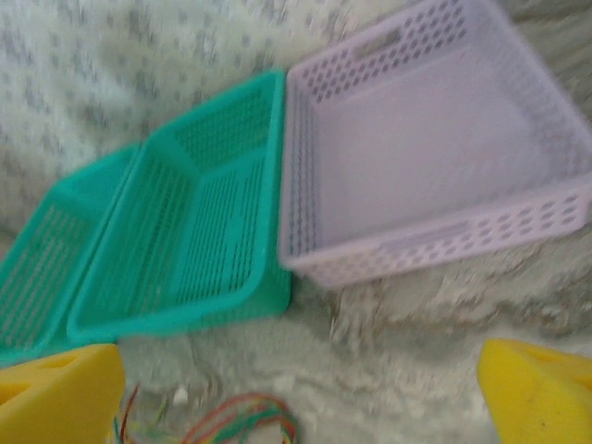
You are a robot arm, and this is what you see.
Prompt: Need depth of the surface at x=536, y=197 from the camera.
Response: 24.5 cm

Prompt: How far away does the surface at x=70, y=54 sit from the point where this was shot?
Response: 51.2 cm

Prompt: Can you tell how much farther the camera is from the surface at x=129, y=377 than from the surface at x=101, y=378?
Response: 36.9 cm

Prompt: Along the viewing direction, how far away is the surface at x=364, y=332?
Response: 33.7 cm

Prompt: Tell me the distance between the camera and the surface at x=49, y=259.
Response: 64.4 cm

Prompt: Estimate how far from the lens the surface at x=177, y=162 is.
Response: 59.9 cm

